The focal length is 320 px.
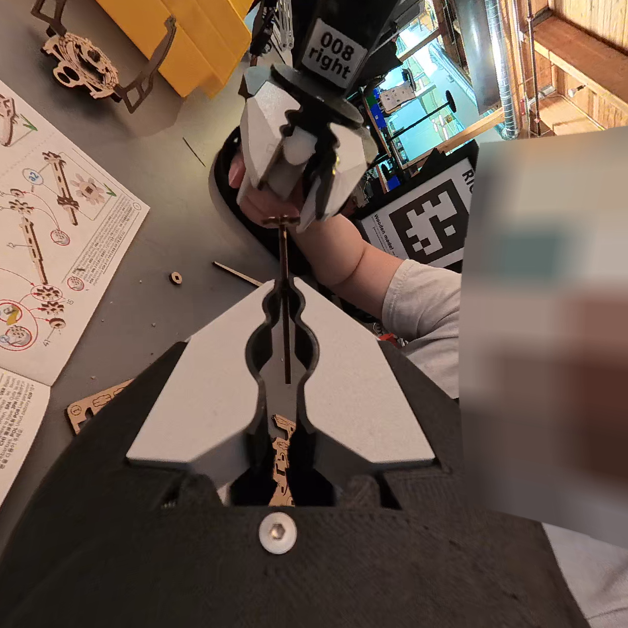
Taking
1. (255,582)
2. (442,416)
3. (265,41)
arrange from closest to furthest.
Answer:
(255,582), (442,416), (265,41)

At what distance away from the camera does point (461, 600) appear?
0.150 feet

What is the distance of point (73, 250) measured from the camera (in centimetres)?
17.6

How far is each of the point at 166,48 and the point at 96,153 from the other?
0.09 m

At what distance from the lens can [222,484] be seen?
0.07 metres

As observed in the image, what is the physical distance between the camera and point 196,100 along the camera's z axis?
0.38 m

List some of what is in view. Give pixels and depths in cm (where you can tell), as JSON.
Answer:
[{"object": "open instruction booklet", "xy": [17, 225], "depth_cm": 15.4}, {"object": "thin wooden axle", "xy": [284, 300]}]

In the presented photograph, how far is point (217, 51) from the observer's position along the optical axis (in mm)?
308

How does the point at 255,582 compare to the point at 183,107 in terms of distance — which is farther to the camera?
the point at 183,107

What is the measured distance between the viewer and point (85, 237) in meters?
0.18

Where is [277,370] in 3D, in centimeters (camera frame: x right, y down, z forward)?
(-3.8, 5.6, 31.8)

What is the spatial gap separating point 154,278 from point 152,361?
0.204ft

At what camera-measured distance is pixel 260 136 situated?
149mm

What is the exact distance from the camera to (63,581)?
0.141 ft

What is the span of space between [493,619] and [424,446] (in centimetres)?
2.8

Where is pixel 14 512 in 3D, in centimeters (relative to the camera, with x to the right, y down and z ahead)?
(-12.0, 7.9, 11.9)

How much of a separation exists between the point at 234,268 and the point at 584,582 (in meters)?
0.40

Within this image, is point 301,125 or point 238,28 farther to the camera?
point 238,28
